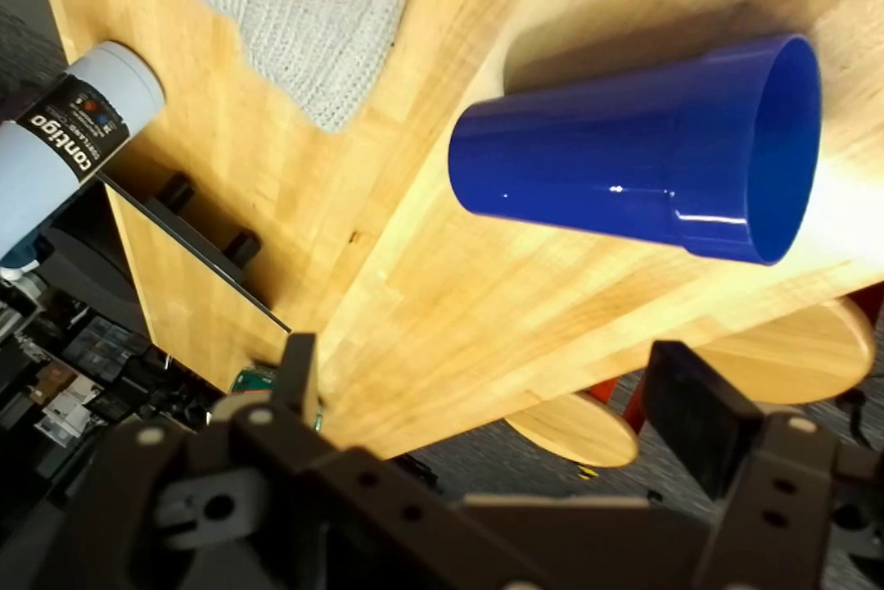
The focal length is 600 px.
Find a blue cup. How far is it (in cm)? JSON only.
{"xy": [662, 154], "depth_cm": 23.2}
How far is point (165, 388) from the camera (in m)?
5.71
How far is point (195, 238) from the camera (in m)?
0.65
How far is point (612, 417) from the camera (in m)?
1.18
